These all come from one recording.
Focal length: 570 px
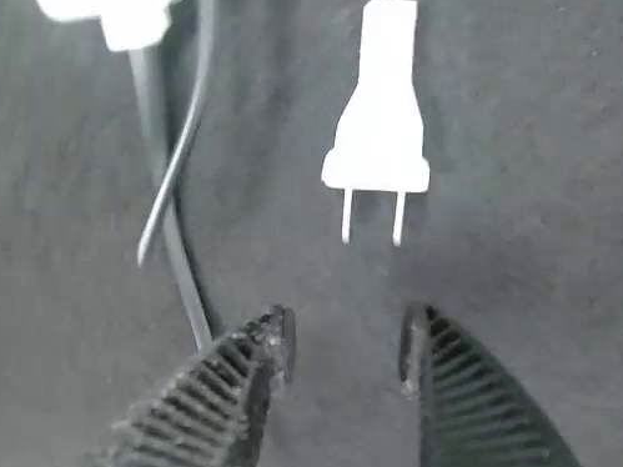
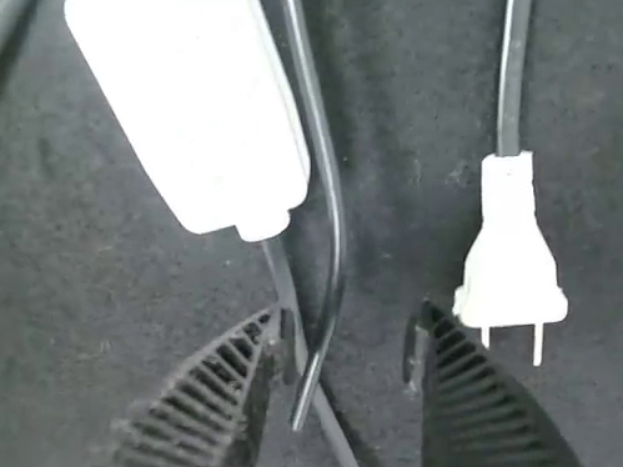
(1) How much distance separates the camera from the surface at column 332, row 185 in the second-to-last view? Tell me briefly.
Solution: Approximately 0.145 m.
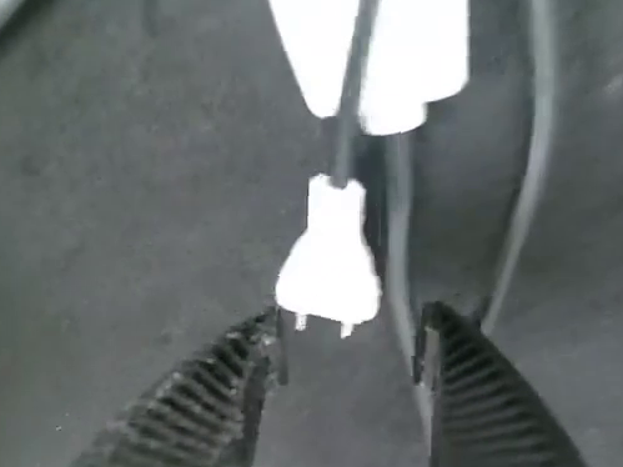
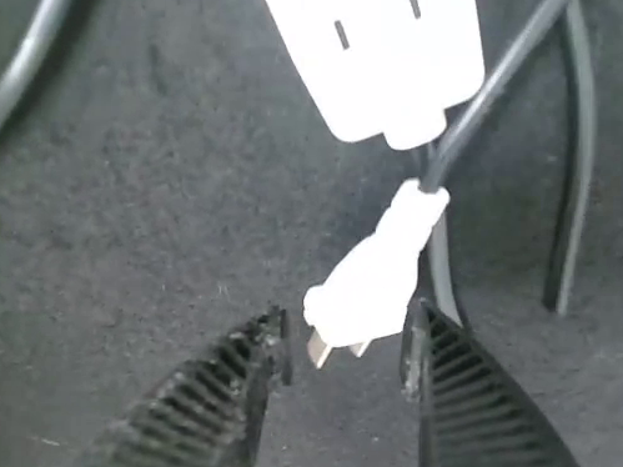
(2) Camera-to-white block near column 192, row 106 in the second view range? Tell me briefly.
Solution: Somewhere near 0.108 m.
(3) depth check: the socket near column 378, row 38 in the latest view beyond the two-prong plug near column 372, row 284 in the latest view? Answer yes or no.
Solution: no
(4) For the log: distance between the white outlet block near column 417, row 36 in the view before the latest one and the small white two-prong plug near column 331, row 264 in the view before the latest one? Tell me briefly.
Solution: Around 0.046 m.
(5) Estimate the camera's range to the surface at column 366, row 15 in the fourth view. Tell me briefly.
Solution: Roughly 0.093 m from the viewpoint.
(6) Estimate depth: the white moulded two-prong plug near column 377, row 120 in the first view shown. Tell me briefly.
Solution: Estimated at 0.134 m.
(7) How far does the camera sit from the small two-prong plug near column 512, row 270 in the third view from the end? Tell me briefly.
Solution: Roughly 0.126 m from the viewpoint.
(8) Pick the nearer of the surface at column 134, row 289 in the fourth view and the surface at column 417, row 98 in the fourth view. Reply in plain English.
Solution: The surface at column 417, row 98 in the fourth view, it seems.
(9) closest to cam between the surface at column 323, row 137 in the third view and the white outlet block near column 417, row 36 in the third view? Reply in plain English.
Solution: Going with the white outlet block near column 417, row 36 in the third view.
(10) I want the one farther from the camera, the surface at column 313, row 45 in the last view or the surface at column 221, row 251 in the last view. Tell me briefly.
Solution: The surface at column 221, row 251 in the last view.
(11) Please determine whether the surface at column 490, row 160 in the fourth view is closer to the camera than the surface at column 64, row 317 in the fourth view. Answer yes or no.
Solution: yes
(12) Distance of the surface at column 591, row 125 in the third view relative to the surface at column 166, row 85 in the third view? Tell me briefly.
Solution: 0.091 m
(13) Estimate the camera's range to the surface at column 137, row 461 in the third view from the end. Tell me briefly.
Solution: The depth is 0.087 m.
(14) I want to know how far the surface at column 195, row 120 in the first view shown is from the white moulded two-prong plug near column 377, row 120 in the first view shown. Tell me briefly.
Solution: Estimated: 0.044 m.
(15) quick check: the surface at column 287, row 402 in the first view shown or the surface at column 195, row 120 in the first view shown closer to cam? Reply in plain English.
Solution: The surface at column 195, row 120 in the first view shown, by the look of it.
